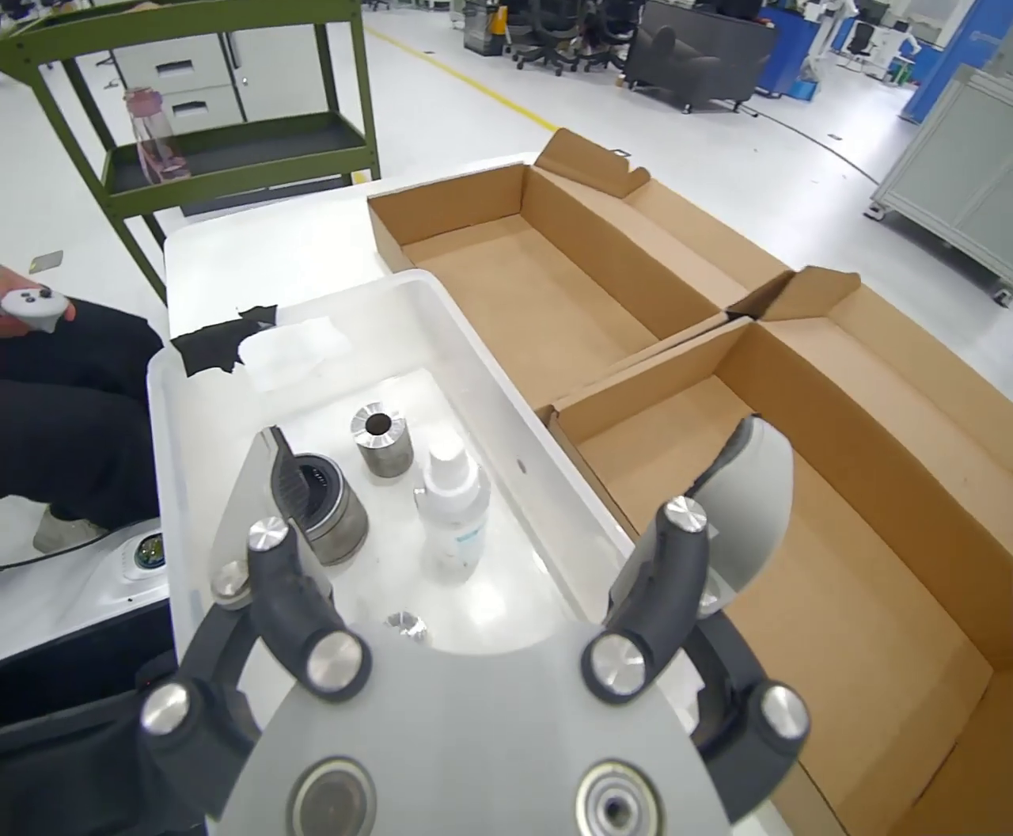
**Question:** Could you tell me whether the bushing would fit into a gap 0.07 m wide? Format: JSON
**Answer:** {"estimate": true}

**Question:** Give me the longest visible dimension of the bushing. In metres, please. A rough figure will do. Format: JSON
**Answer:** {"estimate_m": 0.06}

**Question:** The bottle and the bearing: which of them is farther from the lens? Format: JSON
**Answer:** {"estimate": "bearing"}

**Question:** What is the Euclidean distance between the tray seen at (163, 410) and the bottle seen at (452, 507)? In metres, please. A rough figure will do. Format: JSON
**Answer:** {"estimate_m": 0.18}

